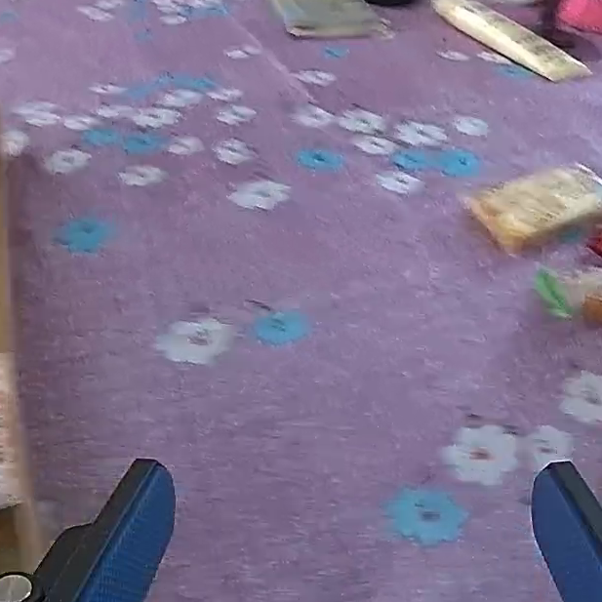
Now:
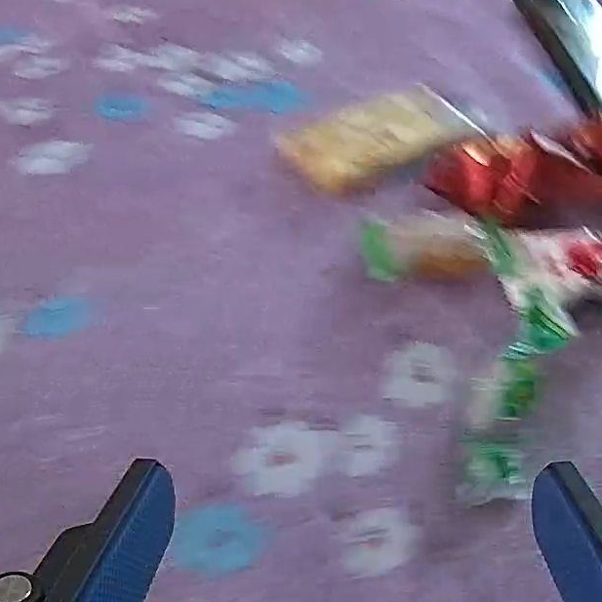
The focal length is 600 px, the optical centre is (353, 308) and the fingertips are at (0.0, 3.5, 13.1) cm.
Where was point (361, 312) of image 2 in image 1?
[541, 345]
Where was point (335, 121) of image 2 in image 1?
[511, 189]
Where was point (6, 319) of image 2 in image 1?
[227, 324]
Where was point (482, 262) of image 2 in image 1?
out of view
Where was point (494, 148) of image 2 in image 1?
out of view
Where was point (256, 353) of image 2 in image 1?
[454, 371]
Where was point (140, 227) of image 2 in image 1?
[346, 261]
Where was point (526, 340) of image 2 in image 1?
out of view
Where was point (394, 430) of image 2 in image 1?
[571, 440]
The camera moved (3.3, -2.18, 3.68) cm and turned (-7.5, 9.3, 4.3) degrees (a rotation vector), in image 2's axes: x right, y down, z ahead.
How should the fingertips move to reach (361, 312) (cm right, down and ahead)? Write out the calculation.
In image 1: (541, 345)
Lens distortion: too large to triangulate
Depth ~ 20.1 cm
Right of the camera = (x - centre x) * depth / focal length = (361 - 353) * 20.1 / 600 = 0.3 cm
Down from the camera = (y - centre y) * depth / focal length = (312 - 308) * 20.1 / 600 = 0.1 cm
From the fingertips = (right, down, depth) - fingertips = (0.3, 0.1, 20.1) - (0.0, 3.5, 13.1) = (0.3, -3.4, 7.0) cm
Between the fingers? no
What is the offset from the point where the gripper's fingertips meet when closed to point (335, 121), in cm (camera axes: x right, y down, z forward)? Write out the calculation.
In image 1: (511, 189)
Lens distortion: too large to triangulate
Depth ~ 24.9 cm
Right of the camera ~ -0.8 cm
Down from the camera ~ -8.0 cm
From the fingertips = (right, down, depth) - fingertips = (-0.8, -8.0, 24.9) - (0.0, 3.5, 13.1) = (-0.8, -11.5, 11.8) cm
Between the fingers? no
